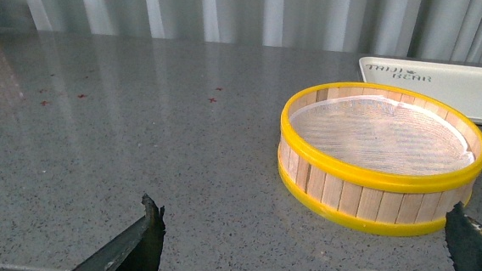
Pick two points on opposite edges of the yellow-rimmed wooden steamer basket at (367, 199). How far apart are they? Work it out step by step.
Real size ≈ 18.9 cm
Edges: (281, 134), (473, 182)
Size in pixels = sqrt((473 - 281)^2 + (182 - 134)^2) = 198 px
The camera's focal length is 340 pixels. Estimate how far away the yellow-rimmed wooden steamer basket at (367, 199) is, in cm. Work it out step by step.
Distance from the camera = focal length * real size / size in pixels = 340 * 18.9 / 198 = 32.5 cm
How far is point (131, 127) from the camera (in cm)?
47.0
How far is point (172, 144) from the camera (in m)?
0.437
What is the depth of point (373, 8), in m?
0.775
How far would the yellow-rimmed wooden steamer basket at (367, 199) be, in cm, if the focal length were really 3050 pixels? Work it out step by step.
Distance from the camera = focal length * real size / size in pixels = 3050 * 18.9 / 198 = 291.1 cm
